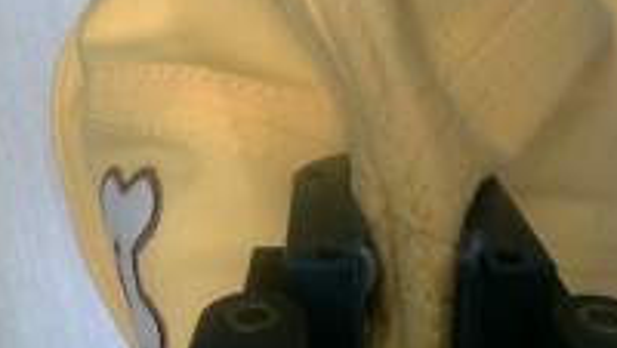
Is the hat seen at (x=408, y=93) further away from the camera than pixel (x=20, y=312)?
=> no
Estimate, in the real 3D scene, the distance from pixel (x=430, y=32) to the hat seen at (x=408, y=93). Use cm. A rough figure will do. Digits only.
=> 4
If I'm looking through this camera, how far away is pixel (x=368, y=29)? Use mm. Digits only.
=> 88
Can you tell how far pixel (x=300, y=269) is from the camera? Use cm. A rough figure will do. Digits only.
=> 8
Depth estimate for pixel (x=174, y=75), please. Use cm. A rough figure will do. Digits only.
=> 13
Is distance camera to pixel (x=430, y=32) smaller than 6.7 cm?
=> no
